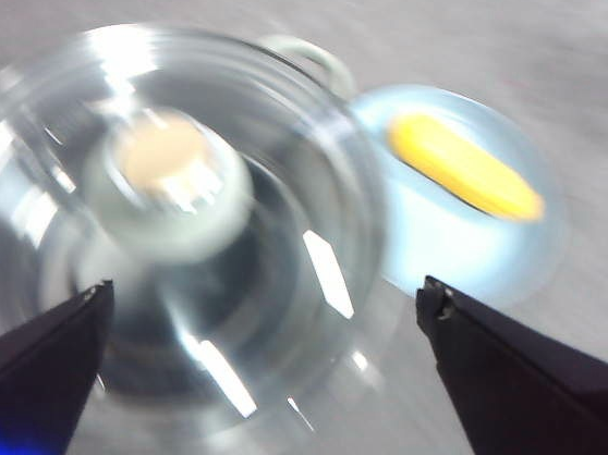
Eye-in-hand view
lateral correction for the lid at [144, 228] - left
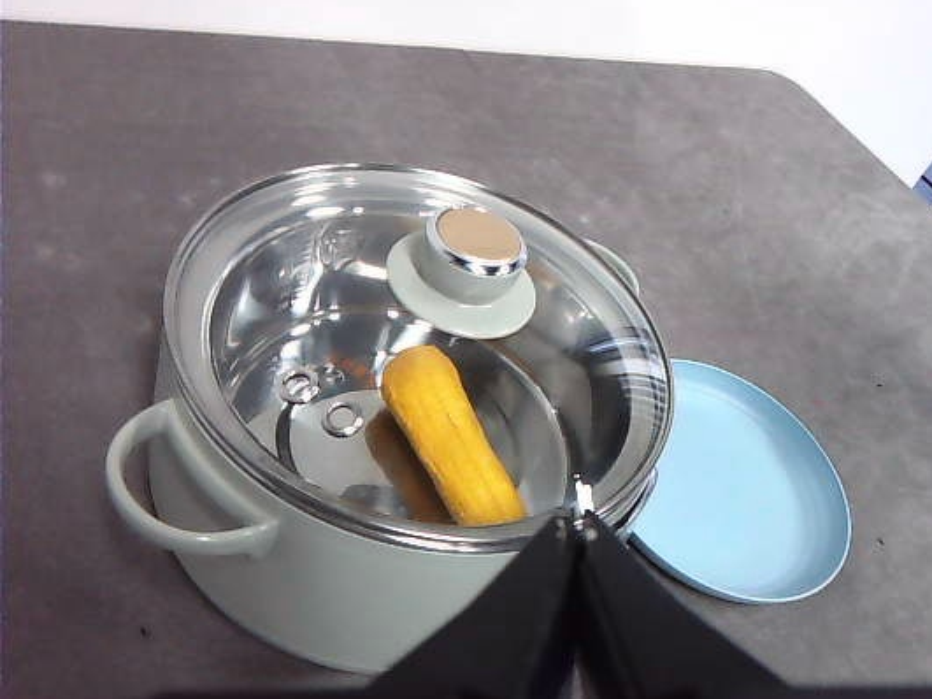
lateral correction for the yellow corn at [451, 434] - left
